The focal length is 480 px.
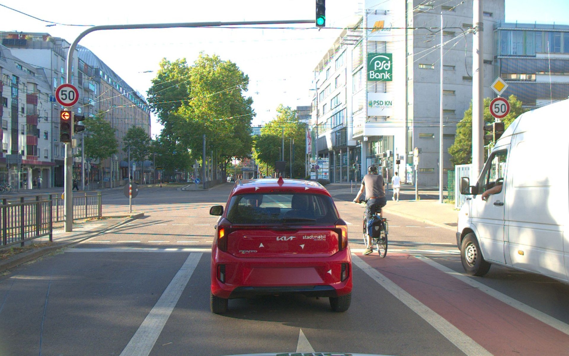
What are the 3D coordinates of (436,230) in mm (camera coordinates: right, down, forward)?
(4461, 1607, 14460)

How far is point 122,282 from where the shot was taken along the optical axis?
6.96 meters

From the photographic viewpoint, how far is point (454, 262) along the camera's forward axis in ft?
29.8

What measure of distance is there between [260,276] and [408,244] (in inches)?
282

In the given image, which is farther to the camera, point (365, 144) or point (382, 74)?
point (365, 144)

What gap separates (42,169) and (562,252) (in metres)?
77.9

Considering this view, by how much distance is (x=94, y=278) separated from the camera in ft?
23.6

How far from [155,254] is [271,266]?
507 cm

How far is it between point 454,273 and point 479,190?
53.7 inches

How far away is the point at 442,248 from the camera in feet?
35.3

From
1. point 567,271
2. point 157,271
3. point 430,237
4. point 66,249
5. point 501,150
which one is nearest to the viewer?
point 567,271

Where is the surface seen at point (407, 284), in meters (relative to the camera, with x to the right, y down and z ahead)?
(1.73, 1.53, 7.02)

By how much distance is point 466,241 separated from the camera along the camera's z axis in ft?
26.9

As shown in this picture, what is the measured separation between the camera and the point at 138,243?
35.8 ft

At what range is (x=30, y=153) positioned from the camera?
67.6 m

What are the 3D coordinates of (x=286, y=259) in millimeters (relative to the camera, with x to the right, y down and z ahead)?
(-32, 860, 5100)

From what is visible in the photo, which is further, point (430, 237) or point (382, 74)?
point (382, 74)

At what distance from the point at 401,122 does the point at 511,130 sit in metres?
61.8

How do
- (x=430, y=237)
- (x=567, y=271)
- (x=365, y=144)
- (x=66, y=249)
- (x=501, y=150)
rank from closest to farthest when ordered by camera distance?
(x=567, y=271), (x=501, y=150), (x=66, y=249), (x=430, y=237), (x=365, y=144)

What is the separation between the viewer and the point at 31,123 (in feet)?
221

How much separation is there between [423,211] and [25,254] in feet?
53.8

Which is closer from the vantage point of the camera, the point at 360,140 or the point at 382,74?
the point at 382,74

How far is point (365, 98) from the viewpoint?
66.7 metres
